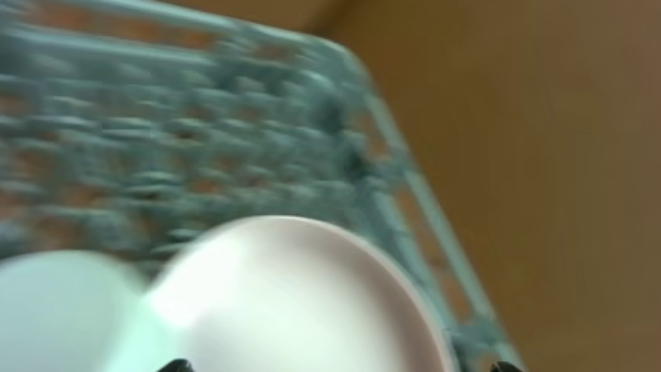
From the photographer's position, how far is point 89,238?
13.00 inches

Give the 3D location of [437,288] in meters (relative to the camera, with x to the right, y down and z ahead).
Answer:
(0.109, 0.104, 0.488)

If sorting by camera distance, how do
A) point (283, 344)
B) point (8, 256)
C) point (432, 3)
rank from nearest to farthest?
point (283, 344)
point (8, 256)
point (432, 3)

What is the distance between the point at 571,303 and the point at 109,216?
0.505 metres

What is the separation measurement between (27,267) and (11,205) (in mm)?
106

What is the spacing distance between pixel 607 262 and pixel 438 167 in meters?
0.229

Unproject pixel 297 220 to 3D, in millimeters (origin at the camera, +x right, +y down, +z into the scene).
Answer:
(-16, 18, 246)

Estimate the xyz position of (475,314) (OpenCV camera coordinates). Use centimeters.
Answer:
(14.1, 12.5, 46.8)

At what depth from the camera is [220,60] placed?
1.499 feet

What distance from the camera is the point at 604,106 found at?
20.46 inches

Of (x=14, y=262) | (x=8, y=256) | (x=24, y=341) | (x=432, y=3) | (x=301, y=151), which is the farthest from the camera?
(x=432, y=3)

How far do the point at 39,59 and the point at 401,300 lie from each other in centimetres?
29.4

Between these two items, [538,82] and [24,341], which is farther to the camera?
[538,82]

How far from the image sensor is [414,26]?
2.102 ft

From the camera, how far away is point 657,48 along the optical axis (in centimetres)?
48.5

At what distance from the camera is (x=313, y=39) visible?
0.514 m

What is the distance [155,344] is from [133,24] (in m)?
0.252

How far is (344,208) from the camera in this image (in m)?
0.521

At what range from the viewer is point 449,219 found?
648 millimetres

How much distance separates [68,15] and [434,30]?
43.1 centimetres

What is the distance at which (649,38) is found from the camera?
48.7 cm

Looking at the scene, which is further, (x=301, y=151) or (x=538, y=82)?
(x=538, y=82)

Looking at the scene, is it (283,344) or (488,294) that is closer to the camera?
(283,344)
